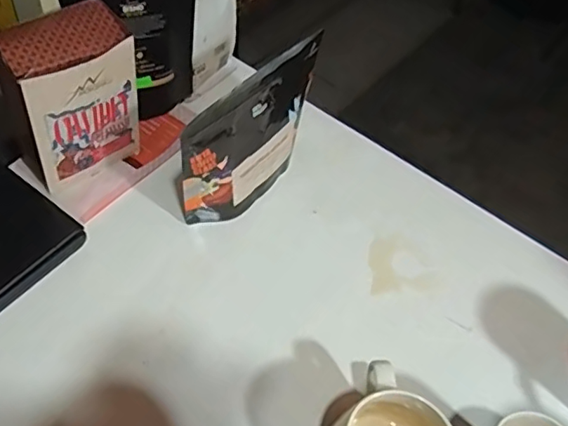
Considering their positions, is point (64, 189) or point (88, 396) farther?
point (64, 189)

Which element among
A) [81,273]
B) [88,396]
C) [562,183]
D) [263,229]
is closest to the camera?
[88,396]

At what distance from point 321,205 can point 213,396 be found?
23.4 cm

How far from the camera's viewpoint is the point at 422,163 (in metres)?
1.932

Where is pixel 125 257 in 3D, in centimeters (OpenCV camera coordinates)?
(-15.4, 4.4, 52.8)

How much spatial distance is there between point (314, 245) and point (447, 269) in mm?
134

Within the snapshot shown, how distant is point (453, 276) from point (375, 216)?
0.099 meters

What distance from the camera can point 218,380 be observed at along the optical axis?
0.467 m

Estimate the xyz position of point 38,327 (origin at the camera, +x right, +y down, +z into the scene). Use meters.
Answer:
(-0.218, 0.102, 0.478)

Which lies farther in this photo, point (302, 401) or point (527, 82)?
point (527, 82)

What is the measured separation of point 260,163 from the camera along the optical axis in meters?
0.554

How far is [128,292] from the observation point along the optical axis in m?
0.506

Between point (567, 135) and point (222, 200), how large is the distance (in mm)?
2311

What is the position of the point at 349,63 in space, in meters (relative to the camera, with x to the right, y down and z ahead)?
(0.311, -0.712, 2.672)

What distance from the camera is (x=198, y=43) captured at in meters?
0.631

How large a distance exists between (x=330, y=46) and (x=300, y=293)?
2.301 m

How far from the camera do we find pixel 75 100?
1.579 feet

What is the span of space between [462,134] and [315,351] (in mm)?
1578

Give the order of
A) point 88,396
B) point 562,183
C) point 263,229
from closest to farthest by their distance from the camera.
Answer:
point 88,396
point 263,229
point 562,183

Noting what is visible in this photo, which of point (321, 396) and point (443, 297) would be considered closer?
point (321, 396)

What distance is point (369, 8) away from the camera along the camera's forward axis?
8.538ft

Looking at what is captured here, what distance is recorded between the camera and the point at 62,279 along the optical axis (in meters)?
0.507

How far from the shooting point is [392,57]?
2624 millimetres
